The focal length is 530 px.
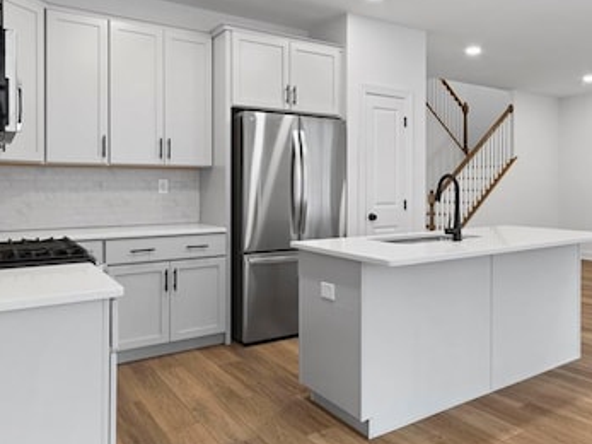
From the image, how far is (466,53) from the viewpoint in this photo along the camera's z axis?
586 centimetres

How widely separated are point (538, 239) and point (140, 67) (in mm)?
3099

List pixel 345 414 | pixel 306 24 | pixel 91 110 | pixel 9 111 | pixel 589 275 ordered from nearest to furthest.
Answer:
pixel 9 111, pixel 345 414, pixel 91 110, pixel 306 24, pixel 589 275

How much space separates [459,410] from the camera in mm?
2882

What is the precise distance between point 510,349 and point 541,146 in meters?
6.32

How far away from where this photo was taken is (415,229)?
5.10 m

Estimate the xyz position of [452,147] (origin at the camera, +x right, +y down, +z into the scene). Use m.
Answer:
(2.62, -1.23, 8.50)

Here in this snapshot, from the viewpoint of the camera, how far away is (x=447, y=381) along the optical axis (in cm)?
284

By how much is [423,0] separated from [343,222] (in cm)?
197

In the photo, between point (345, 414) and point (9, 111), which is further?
point (345, 414)

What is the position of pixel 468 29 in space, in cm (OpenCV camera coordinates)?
(169, -188, 491)

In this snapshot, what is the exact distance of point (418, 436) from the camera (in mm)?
2628

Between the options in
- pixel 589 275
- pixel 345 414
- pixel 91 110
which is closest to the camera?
pixel 345 414

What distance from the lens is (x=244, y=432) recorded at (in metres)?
2.79

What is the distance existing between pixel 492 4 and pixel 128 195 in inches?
132

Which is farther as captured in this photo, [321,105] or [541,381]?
[321,105]

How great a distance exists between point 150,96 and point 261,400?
2.40 metres

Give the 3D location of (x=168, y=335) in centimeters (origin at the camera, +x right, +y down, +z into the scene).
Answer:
(-88, 80, 409)

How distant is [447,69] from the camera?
6763 millimetres

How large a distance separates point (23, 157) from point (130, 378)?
62.2 inches

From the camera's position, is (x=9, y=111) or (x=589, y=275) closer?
(x=9, y=111)

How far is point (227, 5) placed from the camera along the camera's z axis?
4.50m

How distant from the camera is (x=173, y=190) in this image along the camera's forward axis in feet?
15.3
